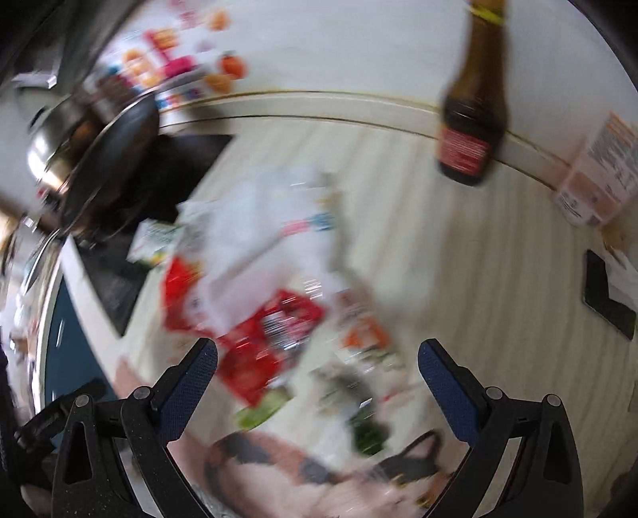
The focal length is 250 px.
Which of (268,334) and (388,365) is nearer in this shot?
(388,365)

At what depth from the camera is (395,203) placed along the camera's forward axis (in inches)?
9.94

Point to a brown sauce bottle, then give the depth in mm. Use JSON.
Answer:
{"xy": [473, 120], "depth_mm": 169}

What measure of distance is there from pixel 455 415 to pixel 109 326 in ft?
1.550

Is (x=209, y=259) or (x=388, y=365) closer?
(x=388, y=365)

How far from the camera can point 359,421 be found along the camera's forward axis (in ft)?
0.589

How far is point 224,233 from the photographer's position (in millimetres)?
281

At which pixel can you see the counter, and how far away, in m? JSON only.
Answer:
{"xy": [459, 255], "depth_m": 0.217}

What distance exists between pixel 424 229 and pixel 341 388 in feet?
0.573

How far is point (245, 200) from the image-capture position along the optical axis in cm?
28.9

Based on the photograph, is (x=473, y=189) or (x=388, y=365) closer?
(x=388, y=365)

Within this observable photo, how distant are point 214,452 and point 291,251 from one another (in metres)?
0.241

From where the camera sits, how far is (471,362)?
0.178 meters

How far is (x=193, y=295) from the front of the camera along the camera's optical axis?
0.847 ft

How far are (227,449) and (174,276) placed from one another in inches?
8.33

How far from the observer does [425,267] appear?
22.3 centimetres

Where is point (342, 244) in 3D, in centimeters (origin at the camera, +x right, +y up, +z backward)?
(2.6, 2.7, -25.0)

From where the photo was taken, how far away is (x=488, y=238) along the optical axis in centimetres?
21.2

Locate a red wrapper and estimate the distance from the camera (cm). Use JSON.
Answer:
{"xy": [263, 351], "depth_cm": 21.9}

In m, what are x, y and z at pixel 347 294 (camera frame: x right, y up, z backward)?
(0.027, -0.021, -0.216)
